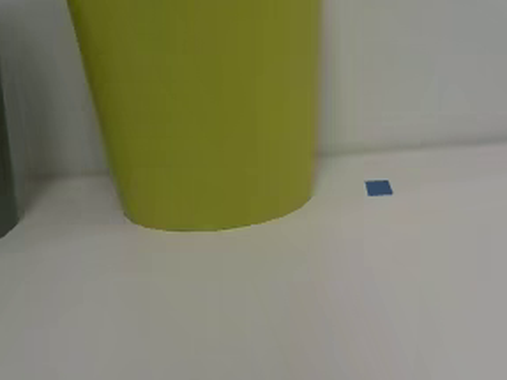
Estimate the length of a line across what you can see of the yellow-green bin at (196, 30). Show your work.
Actual size: about 16.7 cm
Edges: (85, 66), (319, 29)
Size in the image = sqrt((319 - 85)^2 + (66 - 29)^2) = 237 px
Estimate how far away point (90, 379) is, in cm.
33.6
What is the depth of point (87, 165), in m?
0.678
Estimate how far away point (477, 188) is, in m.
0.532
